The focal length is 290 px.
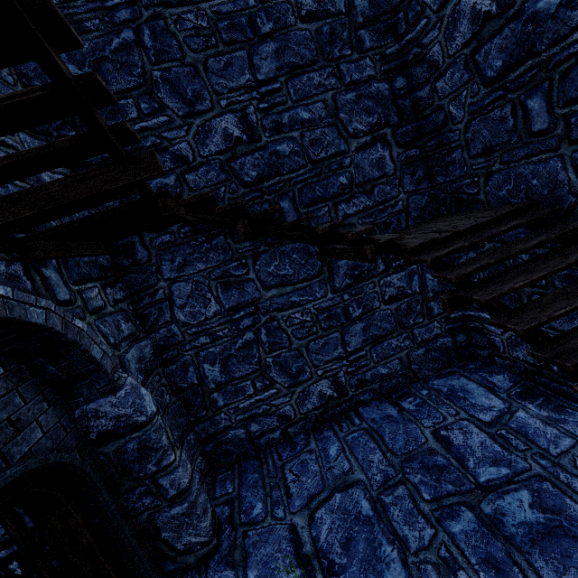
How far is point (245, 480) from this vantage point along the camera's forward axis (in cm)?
525

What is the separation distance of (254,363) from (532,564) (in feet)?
14.0

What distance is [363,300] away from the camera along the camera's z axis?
18.6ft

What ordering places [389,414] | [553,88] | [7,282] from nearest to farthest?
[7,282] → [553,88] → [389,414]

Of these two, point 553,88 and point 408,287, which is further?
point 408,287

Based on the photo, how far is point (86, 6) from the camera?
420 centimetres

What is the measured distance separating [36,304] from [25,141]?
2517 mm

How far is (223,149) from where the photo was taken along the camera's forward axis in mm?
4816

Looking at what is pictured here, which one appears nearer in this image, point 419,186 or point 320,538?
point 320,538

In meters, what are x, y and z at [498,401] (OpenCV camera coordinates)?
(3.61, 1.94, 4.98)

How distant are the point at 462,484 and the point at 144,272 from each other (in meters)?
5.69

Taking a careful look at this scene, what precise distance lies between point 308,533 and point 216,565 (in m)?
1.35

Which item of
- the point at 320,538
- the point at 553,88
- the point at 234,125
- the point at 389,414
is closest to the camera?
the point at 553,88

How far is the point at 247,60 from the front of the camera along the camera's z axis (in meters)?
4.68

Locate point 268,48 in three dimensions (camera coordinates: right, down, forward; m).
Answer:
(-0.33, -3.93, 4.71)

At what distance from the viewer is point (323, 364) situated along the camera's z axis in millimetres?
5727

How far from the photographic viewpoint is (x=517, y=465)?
153 inches

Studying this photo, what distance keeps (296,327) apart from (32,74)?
5567mm

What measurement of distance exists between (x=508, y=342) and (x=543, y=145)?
336cm

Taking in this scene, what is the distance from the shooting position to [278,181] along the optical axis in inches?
199

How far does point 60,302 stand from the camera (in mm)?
3209

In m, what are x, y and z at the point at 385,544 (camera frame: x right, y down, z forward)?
(1.18, 3.13, 3.54)

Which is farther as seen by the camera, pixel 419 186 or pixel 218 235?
pixel 419 186
